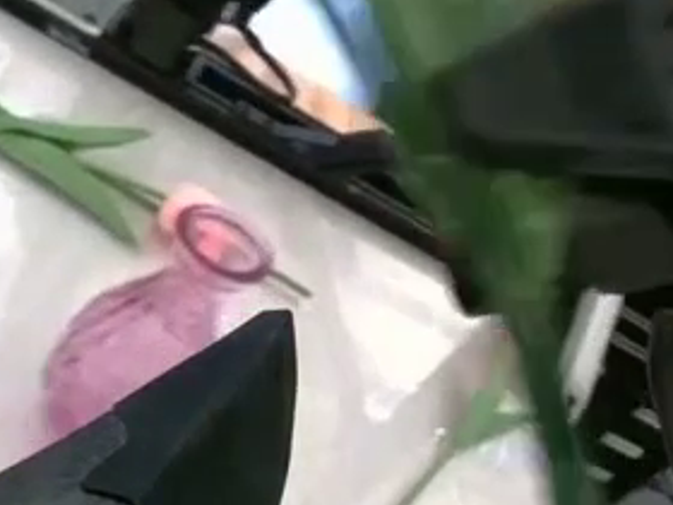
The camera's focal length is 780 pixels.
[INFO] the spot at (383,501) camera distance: 39.5 cm.
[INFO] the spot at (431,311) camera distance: 54.9 cm.
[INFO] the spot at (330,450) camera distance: 39.9 cm.
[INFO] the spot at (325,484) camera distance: 38.1 cm.
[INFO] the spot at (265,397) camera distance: 9.0 cm.
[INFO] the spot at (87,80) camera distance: 50.0 cm.
